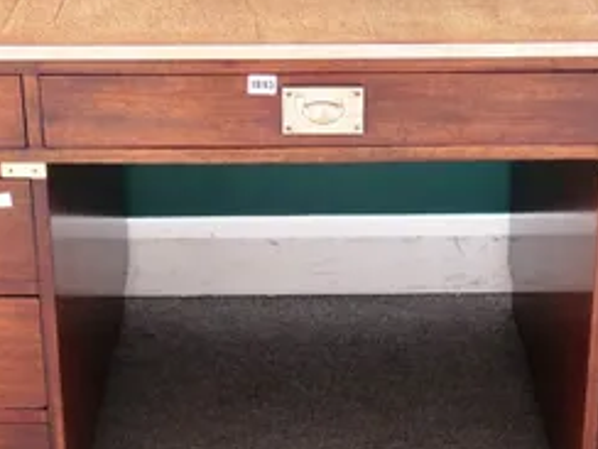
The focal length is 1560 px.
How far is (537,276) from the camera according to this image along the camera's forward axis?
218 centimetres

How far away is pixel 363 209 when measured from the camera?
2491 mm

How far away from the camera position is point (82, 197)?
1.98m

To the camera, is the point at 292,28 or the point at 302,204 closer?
the point at 292,28

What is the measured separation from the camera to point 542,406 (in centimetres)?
219

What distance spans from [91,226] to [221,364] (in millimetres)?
415

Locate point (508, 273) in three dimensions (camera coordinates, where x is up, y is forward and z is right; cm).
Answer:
(-8, 252, 34)

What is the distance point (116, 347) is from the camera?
2.43 metres

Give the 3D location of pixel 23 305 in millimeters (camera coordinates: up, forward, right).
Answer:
(-90, 1745, -308)

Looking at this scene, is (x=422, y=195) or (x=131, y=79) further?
(x=422, y=195)

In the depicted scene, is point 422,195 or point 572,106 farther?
point 422,195

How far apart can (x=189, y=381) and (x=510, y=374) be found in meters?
0.49

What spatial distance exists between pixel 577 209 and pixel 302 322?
76 cm

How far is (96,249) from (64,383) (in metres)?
0.33

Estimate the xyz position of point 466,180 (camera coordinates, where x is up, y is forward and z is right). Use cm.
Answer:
(7, 247, 27)

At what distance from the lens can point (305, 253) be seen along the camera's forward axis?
2516 millimetres

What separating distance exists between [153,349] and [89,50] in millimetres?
916

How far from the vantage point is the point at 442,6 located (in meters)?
1.70

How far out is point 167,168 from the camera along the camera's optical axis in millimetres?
2464

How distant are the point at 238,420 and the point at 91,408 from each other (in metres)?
0.24

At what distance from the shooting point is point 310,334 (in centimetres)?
246
